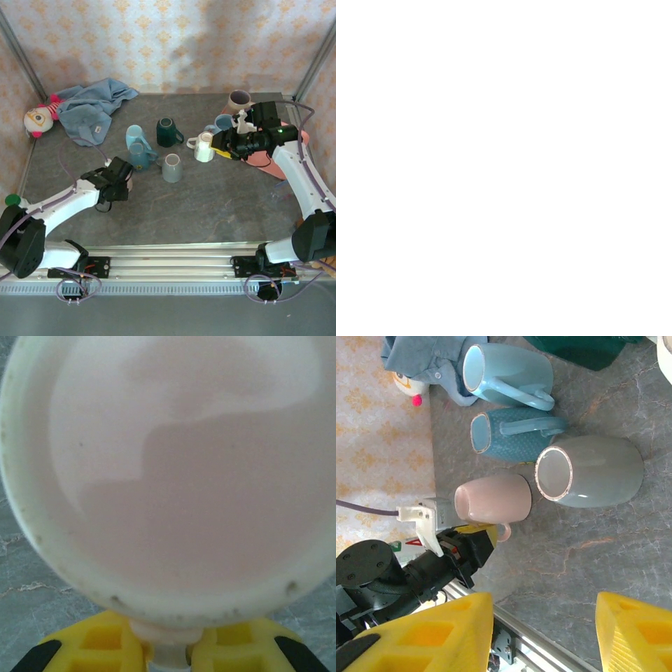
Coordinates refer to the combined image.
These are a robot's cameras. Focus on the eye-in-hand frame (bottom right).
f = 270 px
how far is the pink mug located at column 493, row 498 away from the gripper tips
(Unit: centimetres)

32.9 centimeters

